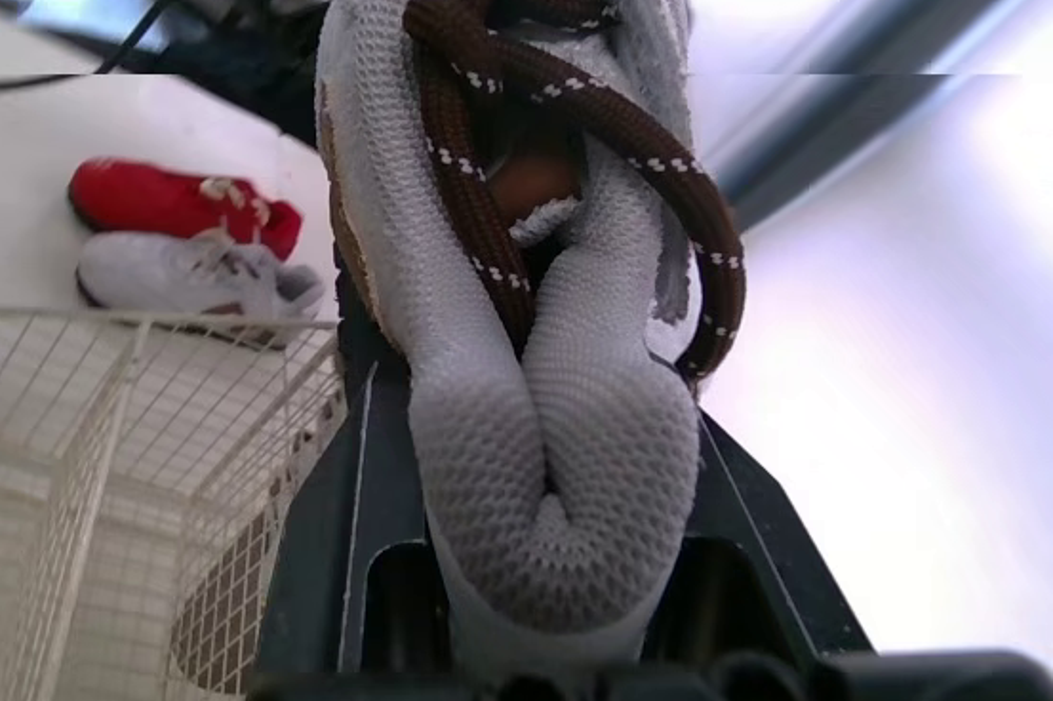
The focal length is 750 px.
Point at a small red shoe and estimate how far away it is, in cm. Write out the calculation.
Position in the image: (124, 195)
Endpoints: (69, 188), (300, 225)
Size in the image = sqrt((300 - 69)**2 + (225 - 188)**2) = 234 px
Actual size ~ 16.4 cm
Depth = focal length * actual size / size in the image = 750 * 16.4 / 234 = 52.6 cm
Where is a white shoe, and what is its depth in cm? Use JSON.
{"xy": [141, 271], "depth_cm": 47.7}
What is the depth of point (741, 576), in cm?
6.3
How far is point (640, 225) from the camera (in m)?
0.072
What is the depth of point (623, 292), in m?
0.068
